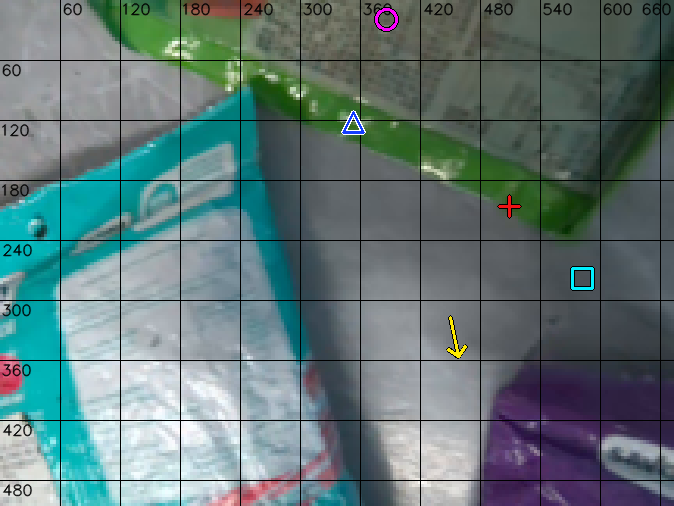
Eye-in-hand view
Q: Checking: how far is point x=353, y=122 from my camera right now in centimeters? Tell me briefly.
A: The depth of point x=353, y=122 is 12.9 centimetres.
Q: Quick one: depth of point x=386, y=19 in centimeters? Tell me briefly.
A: Along the camera's viewing axis, point x=386, y=19 is 12.3 centimetres out.
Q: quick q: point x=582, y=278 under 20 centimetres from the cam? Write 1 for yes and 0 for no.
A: 1
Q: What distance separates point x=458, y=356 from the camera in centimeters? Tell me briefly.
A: Seen from the camera, point x=458, y=356 lies at a depth of 14.0 centimetres.
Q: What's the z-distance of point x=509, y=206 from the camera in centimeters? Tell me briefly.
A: Point x=509, y=206 lies at roughly 12.9 centimetres from the camera.
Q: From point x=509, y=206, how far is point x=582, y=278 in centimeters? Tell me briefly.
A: In the real scene, point x=509, y=206 and point x=582, y=278 are separated by 2.2 centimetres, point to point.
